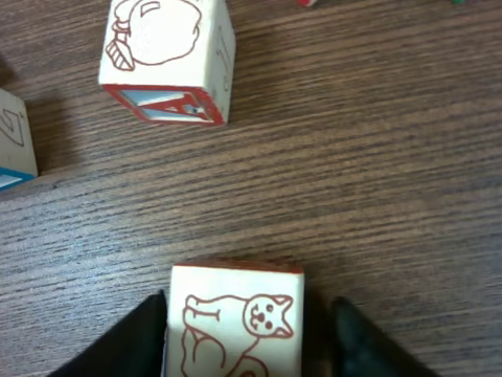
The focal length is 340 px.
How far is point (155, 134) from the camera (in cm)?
11.8
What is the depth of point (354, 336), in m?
0.073
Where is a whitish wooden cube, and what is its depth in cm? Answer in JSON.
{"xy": [235, 302], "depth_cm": 7.5}
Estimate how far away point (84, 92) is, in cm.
12.4
